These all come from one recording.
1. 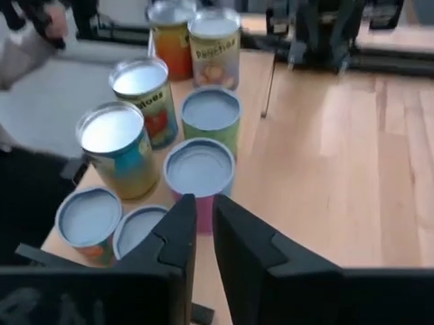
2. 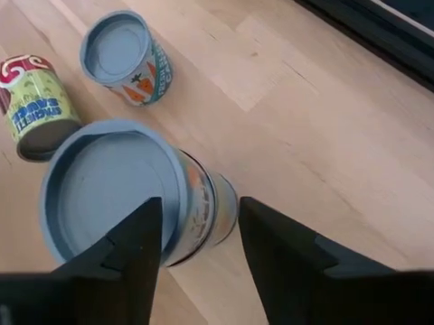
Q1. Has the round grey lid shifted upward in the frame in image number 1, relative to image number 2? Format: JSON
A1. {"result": "no"}

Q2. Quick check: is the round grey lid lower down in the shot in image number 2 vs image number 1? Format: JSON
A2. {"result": "no"}

